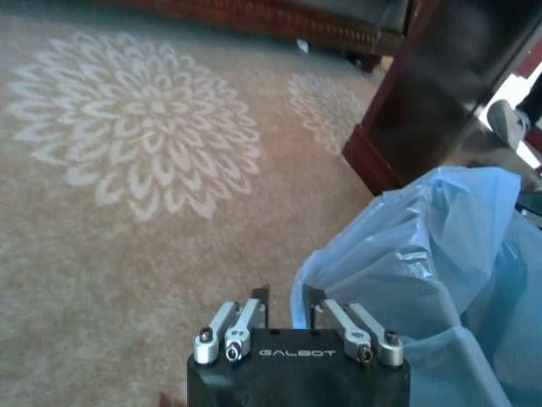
closer to camera (the point at <69, 254> vs the point at <222, 377>):
The point at <222, 377>
lens-to-point at <74, 387> distance:
27 cm
the point at <381, 120> camera range:
69 cm
more distant of the point at <324, 43> / the point at <448, 197>:
The point at <324, 43>
the point at <381, 120> distance from the point at <448, 197>:
53 cm
straight-line distance the point at <222, 377> to the point at <324, 43>:
101 cm
